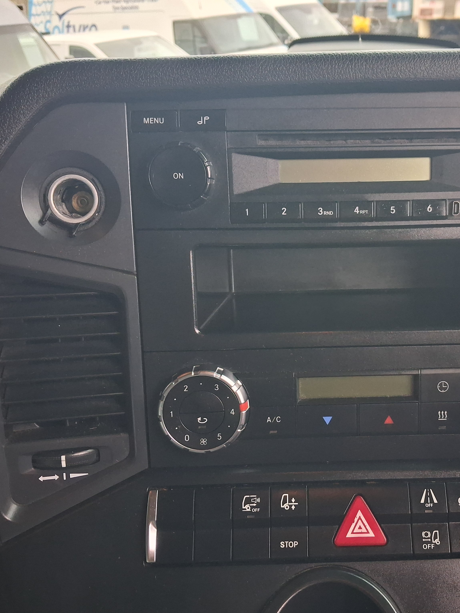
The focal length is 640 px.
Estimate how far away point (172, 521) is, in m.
0.356
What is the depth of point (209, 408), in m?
0.348
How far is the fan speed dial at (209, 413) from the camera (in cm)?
35.5
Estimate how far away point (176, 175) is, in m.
0.330
